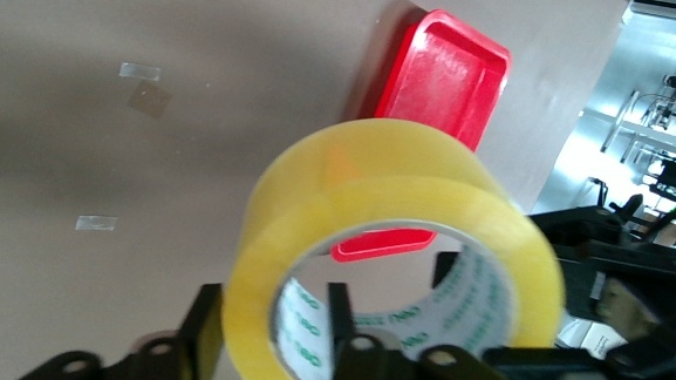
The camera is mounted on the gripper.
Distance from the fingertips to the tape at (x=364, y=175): 0.063 m.
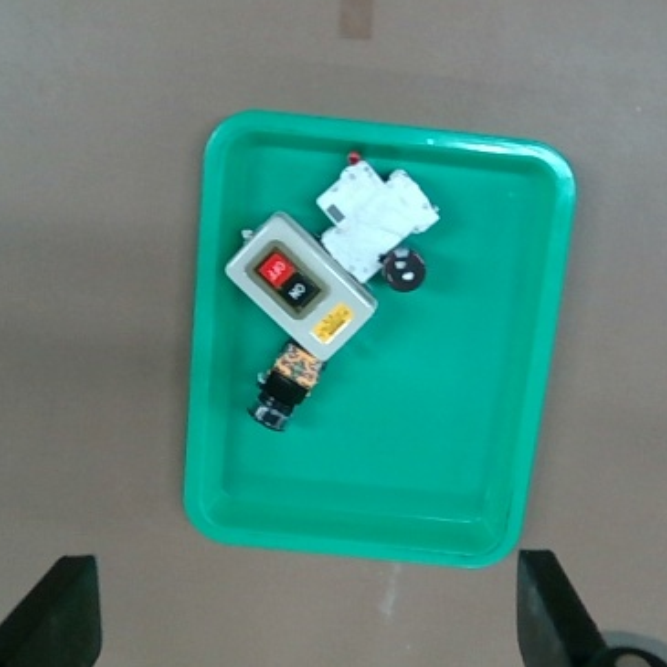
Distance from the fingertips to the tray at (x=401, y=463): 0.415 m.
